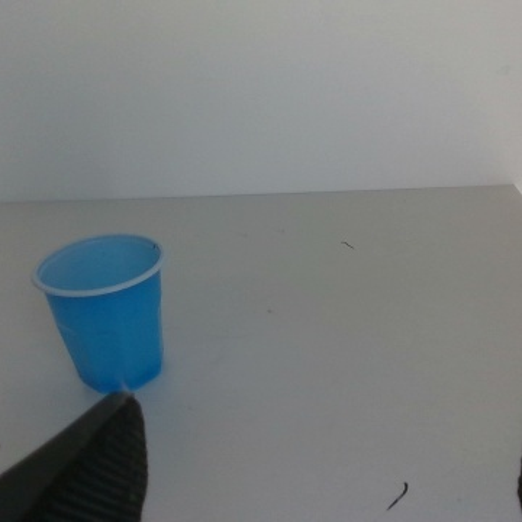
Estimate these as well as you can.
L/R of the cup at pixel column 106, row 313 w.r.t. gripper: left
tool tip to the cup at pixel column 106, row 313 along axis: 217mm
